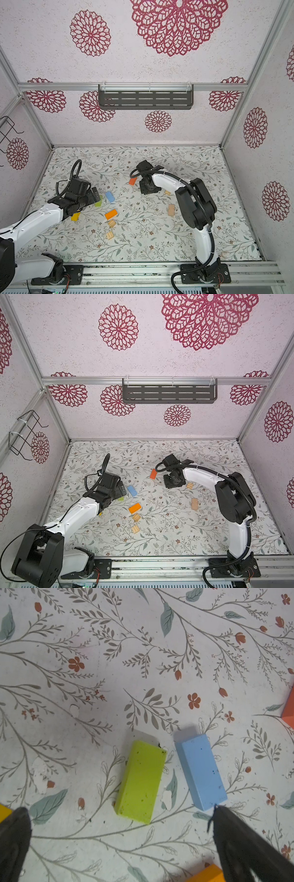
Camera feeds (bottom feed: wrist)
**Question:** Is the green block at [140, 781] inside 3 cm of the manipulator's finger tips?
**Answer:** no

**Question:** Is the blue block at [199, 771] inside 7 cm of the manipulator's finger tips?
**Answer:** no

